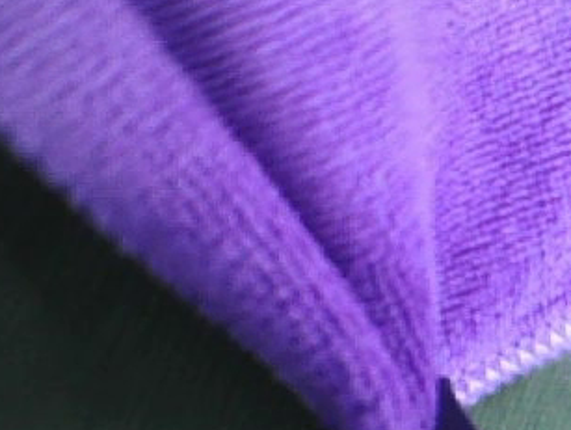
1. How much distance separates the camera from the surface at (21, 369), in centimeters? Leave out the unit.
12.5
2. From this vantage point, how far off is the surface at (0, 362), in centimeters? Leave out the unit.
12.4
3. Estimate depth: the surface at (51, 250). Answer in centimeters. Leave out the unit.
12.2
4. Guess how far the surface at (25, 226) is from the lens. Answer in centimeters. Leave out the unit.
12.0
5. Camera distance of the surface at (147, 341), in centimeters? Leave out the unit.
12.8
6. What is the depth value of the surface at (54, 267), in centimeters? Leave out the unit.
12.2
